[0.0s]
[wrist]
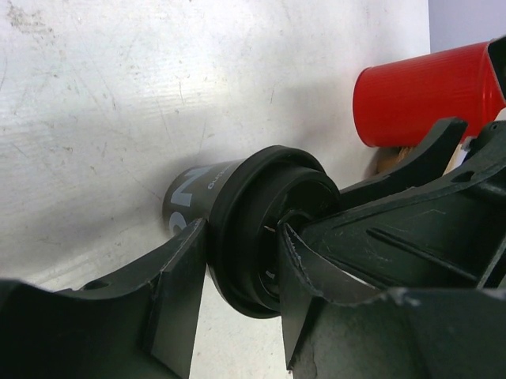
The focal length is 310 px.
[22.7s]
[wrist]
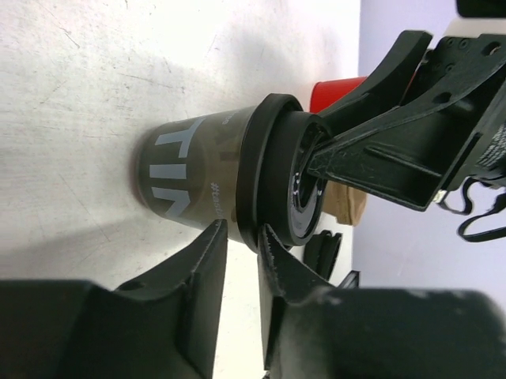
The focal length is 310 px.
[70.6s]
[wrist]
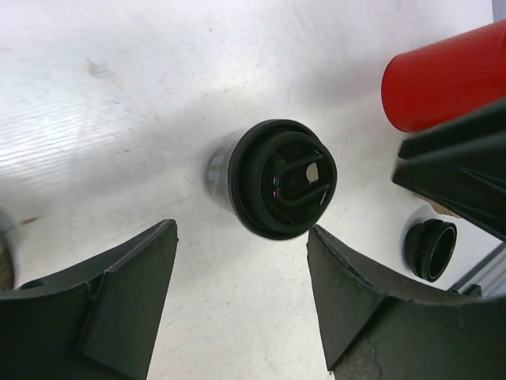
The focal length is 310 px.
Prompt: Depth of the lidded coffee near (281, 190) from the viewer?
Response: ~8.4 inches

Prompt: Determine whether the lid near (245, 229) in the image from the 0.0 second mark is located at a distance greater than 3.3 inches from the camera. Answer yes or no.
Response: yes

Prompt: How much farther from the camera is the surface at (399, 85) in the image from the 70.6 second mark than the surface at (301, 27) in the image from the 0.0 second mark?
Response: 3.0 inches

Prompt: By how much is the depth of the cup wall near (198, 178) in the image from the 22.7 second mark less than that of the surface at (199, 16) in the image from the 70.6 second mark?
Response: 4.8 inches

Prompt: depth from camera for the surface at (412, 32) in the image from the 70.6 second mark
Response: ~16.6 inches

